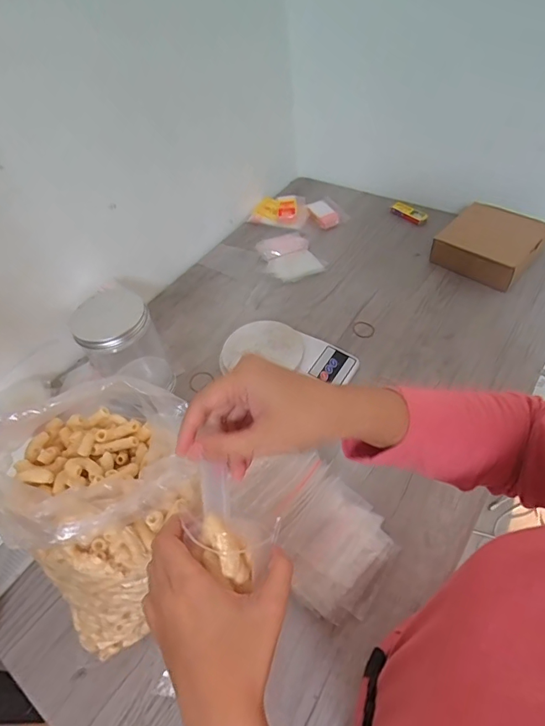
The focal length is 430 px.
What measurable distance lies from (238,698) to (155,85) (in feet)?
4.097

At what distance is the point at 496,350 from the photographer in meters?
0.770

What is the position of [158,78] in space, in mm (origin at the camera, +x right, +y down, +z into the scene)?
(-281, -706, 1061)

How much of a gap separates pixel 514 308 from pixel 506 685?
75.9cm

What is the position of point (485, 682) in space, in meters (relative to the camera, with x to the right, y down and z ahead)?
(0.109, 0.164, 0.219)

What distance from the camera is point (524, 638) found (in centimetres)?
21.5

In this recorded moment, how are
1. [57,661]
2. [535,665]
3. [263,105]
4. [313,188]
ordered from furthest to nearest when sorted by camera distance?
[313,188] → [263,105] → [57,661] → [535,665]

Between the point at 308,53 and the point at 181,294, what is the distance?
495 millimetres

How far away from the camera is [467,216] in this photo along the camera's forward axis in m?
0.917

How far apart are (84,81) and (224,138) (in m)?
0.378

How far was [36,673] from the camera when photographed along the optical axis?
499mm

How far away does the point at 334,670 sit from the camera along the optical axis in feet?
1.539

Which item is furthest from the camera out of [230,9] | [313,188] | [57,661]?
[313,188]

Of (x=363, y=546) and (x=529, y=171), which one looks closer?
(x=363, y=546)

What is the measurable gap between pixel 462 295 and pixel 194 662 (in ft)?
2.577

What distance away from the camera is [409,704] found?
273 mm

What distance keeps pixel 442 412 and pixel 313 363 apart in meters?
0.391

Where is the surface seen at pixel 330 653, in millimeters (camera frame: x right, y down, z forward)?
(65, 324, 477)

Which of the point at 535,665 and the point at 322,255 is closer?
the point at 535,665

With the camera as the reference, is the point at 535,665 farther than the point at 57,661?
No

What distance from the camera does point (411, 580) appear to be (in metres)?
0.519

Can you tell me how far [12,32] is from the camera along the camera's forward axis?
1.029 meters

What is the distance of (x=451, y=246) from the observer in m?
0.837
